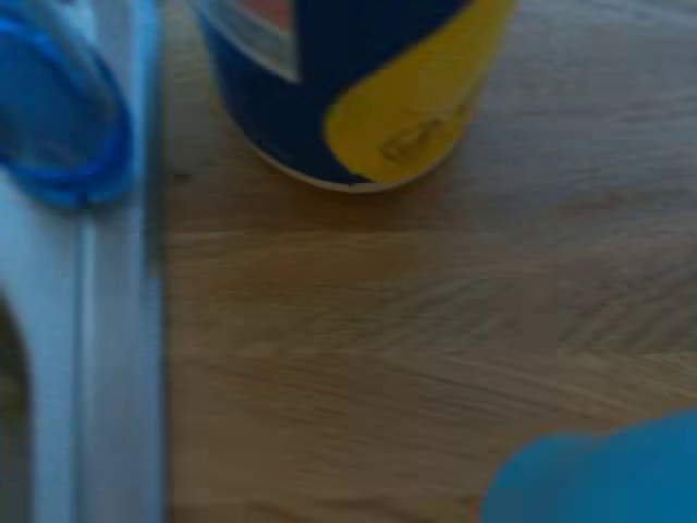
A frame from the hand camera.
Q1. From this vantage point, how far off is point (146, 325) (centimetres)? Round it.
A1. Measured from the camera, point (146, 325) is 23 centimetres away.

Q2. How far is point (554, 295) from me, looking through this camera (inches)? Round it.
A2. The distance from the camera to point (554, 295) is 10 inches.

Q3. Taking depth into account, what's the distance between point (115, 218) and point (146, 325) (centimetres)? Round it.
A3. The real-world distance between point (115, 218) and point (146, 325) is approximately 4 centimetres.

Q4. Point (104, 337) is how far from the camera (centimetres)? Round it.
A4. From the viewpoint of this photo, point (104, 337) is 22 centimetres away.

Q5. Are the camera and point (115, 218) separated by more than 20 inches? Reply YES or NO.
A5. NO

